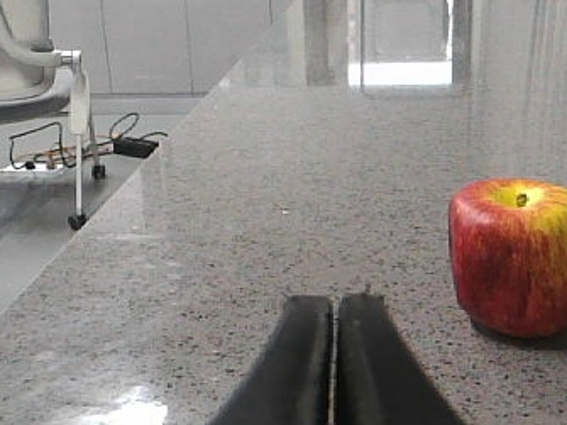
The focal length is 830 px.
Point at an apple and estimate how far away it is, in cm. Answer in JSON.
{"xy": [517, 232], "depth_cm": 36.7}
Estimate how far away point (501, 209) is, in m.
0.377
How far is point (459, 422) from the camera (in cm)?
8.9
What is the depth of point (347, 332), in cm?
11.1
